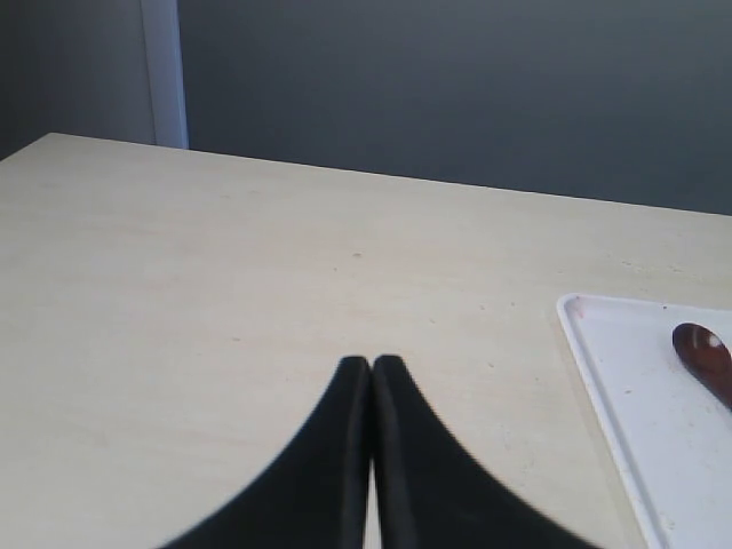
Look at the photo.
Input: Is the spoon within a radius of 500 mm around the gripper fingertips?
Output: Yes.
